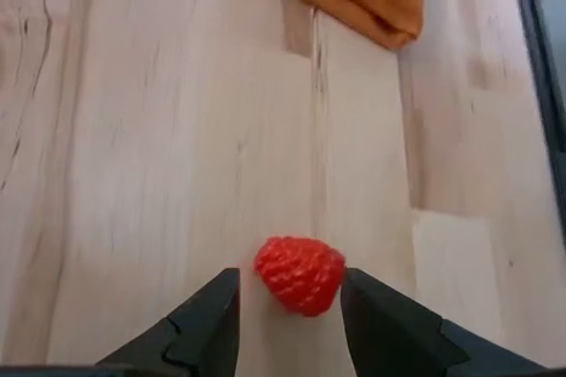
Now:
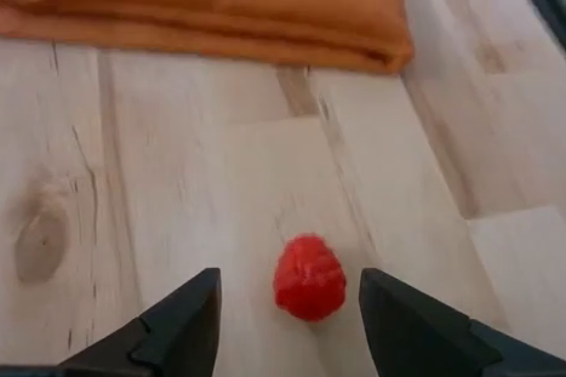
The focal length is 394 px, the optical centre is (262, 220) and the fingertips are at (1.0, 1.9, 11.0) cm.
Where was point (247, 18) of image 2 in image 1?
out of view
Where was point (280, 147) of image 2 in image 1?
[264, 74]
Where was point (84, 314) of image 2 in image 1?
out of view
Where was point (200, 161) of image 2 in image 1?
[178, 56]
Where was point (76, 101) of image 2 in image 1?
out of view
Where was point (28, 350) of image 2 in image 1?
out of view
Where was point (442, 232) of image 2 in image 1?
[391, 215]
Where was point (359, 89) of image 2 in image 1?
[356, 49]
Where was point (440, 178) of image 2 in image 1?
[403, 163]
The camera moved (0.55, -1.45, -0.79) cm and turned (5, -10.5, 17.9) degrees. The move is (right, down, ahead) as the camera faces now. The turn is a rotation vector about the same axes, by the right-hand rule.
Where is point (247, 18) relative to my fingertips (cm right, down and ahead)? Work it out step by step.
Same point in image 1: out of view, so can't triangulate
Depth by eye ~ 17.2 cm
Right of the camera = (x - centre x) * depth / focal length = (247 - 262) * 17.2 / 394 = -0.7 cm
Down from the camera = (y - centre y) * depth / focal length = (18 - 220) * 17.2 / 394 = -8.8 cm
Offset = (right, down, depth) - fingertips = (-0.7, -8.8, 17.2) - (1.0, 1.9, 11.0) = (-1.7, -10.7, 6.2) cm
Would the fingertips close on that exact spot? no
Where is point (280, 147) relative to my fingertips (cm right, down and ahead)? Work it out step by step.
Same point in image 1: (264, 74)
Lens distortion: small
Without the rotation = (264, 74) rotated by (-5, 10.5, -17.9) degrees = (296, 106)
Parallax in y = 106 - 147 = -41 px
Pixels from centre = 106 - 220 = -114 px
Depth = (focal length * move down - pixels from centre * move ahead) / parallax = (394 * (-1.45) - (-114) * (-0.79)) / (-41) = (-571.3 - 90.06) / (-41) = -661.36 / (-41) = 16.1 cm
Right of the camera = (x - centre x) * depth / focal length = (280 - 262) * 16.1 / 394 = 0.7 cm
Down from the camera = (y - centre y) * depth / focal length = (147 - 220) * 16.1 / 394 = -3.0 cm
Offset = (right, down, depth) - fingertips = (0.7, -3.0, 16.1) - (1.0, 1.9, 11.0) = (-0.3, -4.9, 5.1) cm
Would the fingertips close on that exact spot? no
